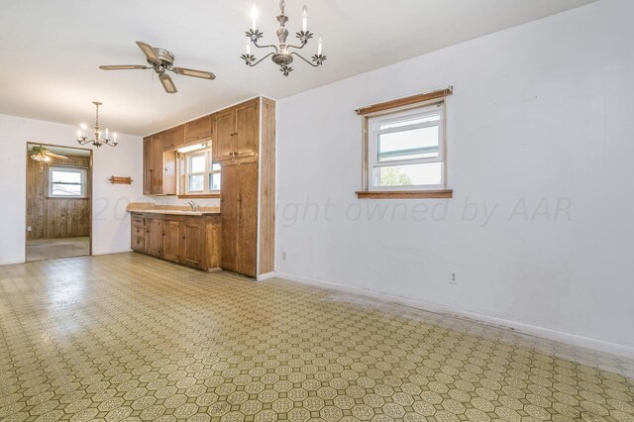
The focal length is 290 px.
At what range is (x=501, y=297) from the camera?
2680 millimetres

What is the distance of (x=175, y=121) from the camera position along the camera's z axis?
5664mm

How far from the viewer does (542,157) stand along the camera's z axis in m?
2.51

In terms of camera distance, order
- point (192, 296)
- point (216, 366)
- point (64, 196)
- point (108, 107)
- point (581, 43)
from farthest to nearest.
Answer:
point (64, 196)
point (108, 107)
point (192, 296)
point (581, 43)
point (216, 366)

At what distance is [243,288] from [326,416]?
2544 mm

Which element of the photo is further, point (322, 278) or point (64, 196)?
point (64, 196)

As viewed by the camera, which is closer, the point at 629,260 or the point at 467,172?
the point at 629,260

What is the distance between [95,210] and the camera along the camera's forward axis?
6.26 metres

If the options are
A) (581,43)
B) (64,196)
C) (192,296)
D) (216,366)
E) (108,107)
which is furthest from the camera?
(64,196)

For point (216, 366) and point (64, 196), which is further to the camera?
point (64, 196)

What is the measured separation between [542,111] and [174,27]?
10.9 feet

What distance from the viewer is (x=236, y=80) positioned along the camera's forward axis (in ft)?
12.3

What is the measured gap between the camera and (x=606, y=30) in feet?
7.42

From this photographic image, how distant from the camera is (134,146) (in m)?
6.79

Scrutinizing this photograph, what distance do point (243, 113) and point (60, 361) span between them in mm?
3633

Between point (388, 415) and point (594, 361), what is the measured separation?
173 cm

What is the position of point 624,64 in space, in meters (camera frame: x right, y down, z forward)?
(2.33, -1.11, 2.20)

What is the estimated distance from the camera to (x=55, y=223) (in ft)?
29.5

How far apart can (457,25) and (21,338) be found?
4559 millimetres

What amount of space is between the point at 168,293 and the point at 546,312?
3970 millimetres

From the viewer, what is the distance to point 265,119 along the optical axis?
14.4ft

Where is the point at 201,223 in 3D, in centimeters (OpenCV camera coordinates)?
(-190, 20, 478)

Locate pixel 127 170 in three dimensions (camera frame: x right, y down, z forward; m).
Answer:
(-4.37, -0.92, 6.69)
